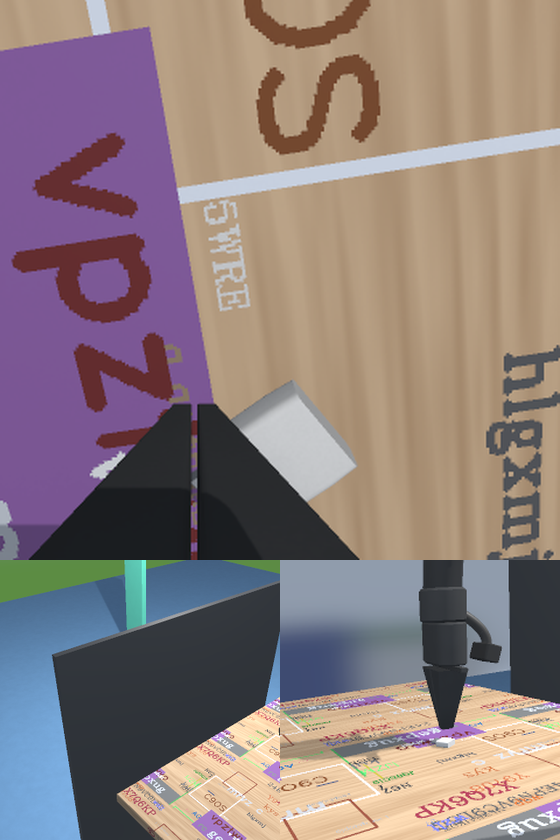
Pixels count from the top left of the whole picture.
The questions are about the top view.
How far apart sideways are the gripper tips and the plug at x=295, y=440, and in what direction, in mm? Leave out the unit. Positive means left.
-19
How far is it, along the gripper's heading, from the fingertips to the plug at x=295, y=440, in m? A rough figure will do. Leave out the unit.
0.01
